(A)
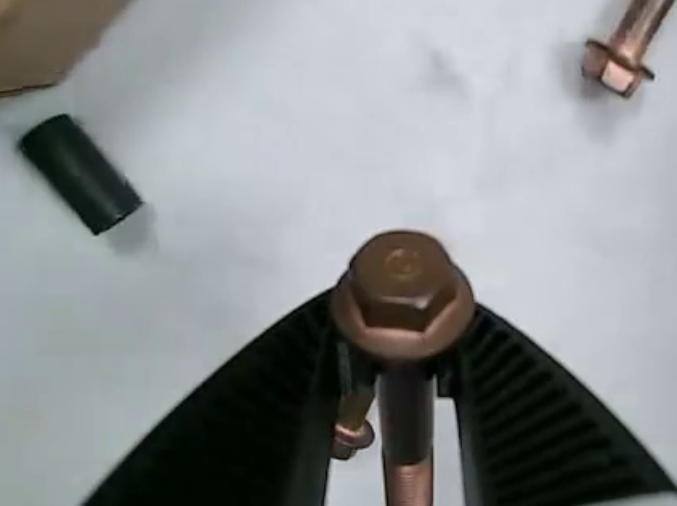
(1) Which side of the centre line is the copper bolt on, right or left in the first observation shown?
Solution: Right
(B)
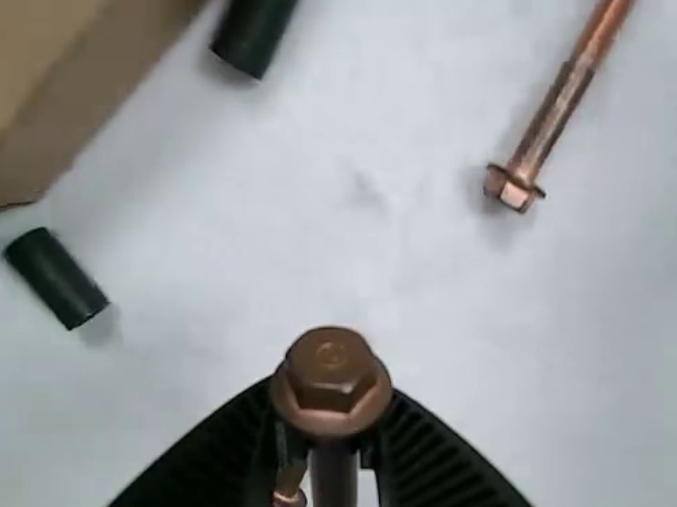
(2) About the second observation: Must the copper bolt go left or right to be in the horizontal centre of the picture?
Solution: Left
